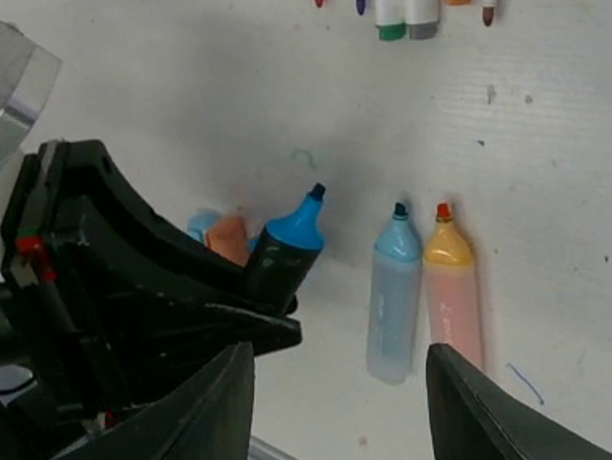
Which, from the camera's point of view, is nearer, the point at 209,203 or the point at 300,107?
the point at 300,107

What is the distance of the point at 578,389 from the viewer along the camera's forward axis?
27.1cm

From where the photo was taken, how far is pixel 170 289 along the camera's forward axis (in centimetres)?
25.4

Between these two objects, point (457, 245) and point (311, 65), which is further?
point (311, 65)

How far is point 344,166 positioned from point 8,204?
0.481 feet

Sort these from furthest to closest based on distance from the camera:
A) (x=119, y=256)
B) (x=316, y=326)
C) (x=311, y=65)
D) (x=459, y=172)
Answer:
(x=316, y=326) > (x=311, y=65) > (x=459, y=172) > (x=119, y=256)

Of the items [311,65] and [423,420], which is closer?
[311,65]

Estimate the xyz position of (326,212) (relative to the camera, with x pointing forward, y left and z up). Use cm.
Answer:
(32.6, -1.1, 0.9)

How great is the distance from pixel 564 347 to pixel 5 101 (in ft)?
0.754

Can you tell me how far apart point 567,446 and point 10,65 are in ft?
0.580

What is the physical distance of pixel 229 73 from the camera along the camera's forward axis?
1.083 ft

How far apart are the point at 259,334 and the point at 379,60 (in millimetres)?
129

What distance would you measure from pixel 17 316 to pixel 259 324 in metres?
0.097

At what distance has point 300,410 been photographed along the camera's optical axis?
16.33 inches

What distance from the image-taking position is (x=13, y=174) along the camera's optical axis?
0.776ft

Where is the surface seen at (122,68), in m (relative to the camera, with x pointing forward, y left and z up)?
(0.386, 0.110, 0.096)

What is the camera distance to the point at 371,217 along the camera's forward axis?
30.8cm

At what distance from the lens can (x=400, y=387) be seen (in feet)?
1.128

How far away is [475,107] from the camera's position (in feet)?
0.818

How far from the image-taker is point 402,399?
34.8 cm

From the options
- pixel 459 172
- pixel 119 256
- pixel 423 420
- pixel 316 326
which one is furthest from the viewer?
pixel 316 326

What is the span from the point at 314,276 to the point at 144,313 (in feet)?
0.395

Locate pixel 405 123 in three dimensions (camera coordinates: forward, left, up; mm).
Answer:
(273, -43, 46)
